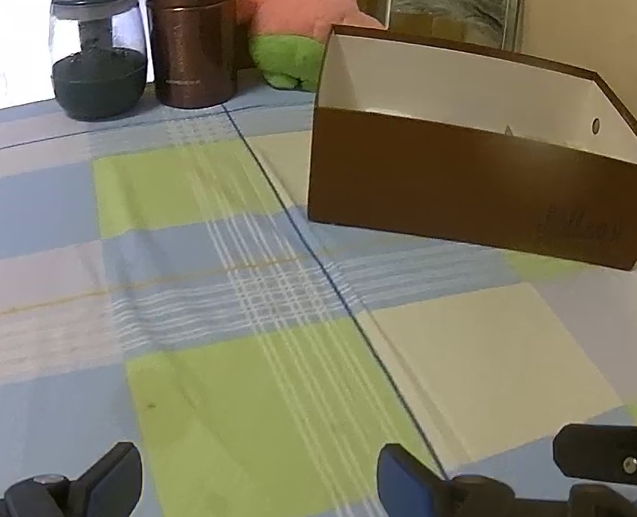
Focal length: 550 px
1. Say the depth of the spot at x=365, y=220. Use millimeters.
Estimated at 506 mm.
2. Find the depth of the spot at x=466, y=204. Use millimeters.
482 mm, roughly.
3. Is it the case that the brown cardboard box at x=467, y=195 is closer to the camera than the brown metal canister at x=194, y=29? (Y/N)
Y
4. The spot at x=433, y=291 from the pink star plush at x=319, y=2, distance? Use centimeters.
My estimate is 41.4 cm.
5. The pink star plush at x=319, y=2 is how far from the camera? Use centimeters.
Its depth is about 65.5 cm.
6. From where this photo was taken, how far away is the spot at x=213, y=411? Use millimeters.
I'd estimate 350 mm.
